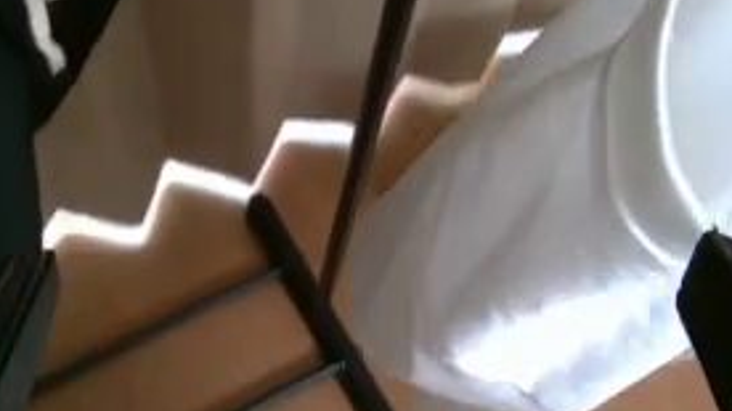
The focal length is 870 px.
In this picture, how far from the camera is the spot at pixel x=152, y=327?
[1] 1.18 meters
[2] 0.56 meters
[3] 0.26 meters

1

How far is the spot at pixel x=667, y=409 from where the picture was taken?
[1] 0.84 meters
[2] 1.22 meters
[3] 1.78 meters
[4] 0.58 meters

2

What's the distance from my viewpoint to the spot at pixel x=141, y=383?
[1] 0.68 meters
[2] 3.35 meters
[3] 1.97 meters
[4] 1.16 meters

4

Let me check the distance from the spot at pixel x=141, y=383 to the spot at pixel x=667, y=409.
[1] 0.48 meters
[2] 0.74 meters
[3] 1.74 meters
[4] 1.14 meters

2

Compute the depth of the spot at pixel x=147, y=250 in camera coordinates.
[1] 0.61 meters
[2] 1.25 meters
[3] 0.30 meters

2

Guess how far the spot at pixel x=107, y=404 is from the lens.
[1] 2.06 meters
[2] 1.14 meters

2

What's the z-distance of the spot at pixel x=473, y=57 from the camera?
[1] 0.91 meters
[2] 1.29 meters
[3] 0.64 meters

2

